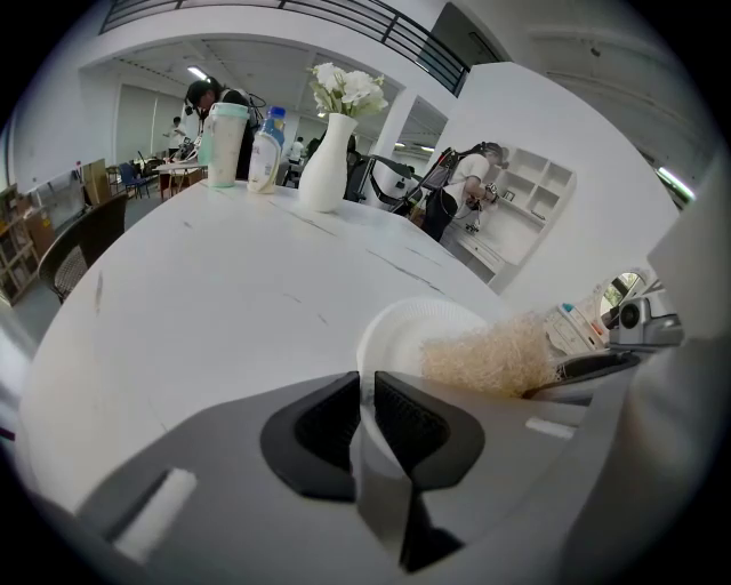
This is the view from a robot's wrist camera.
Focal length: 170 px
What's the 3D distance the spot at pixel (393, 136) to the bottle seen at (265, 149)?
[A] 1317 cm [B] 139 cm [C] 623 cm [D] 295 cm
D
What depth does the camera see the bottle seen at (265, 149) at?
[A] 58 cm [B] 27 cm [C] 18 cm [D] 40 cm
B
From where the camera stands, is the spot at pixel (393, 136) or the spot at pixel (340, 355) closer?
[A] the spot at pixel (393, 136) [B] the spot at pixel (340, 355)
B
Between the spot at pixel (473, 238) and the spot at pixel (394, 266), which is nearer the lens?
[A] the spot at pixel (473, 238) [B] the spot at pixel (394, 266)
B
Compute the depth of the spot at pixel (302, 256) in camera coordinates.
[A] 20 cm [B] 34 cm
A
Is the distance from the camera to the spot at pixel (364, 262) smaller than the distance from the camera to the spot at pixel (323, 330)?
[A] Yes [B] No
B
